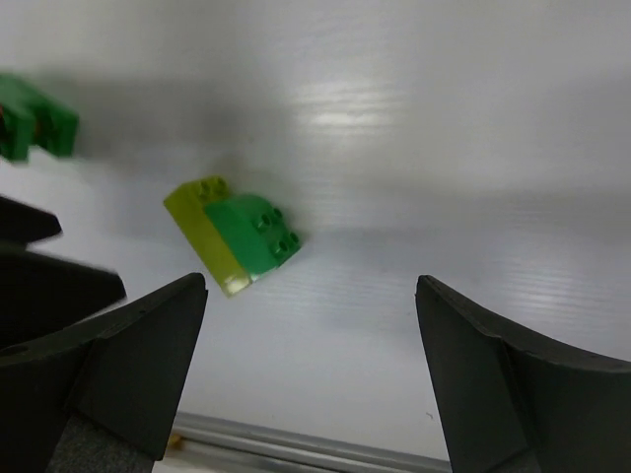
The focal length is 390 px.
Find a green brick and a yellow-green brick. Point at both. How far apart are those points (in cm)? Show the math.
Green brick: pixel (250, 226), depth ~ 18.9 cm
Yellow-green brick: pixel (184, 204), depth ~ 20.0 cm
Gap in the image plane ~ 3.8 cm
Depth gap = 20.0 - 18.9 = 1.1 cm
Straight-line distance = sqrt(gap in the image plane**2 + depth gap**2) = sqrt(3.8**2 + 1.1**2) = 4.0 cm
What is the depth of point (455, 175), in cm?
18.6
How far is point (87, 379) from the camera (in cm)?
7.7
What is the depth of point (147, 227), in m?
0.247
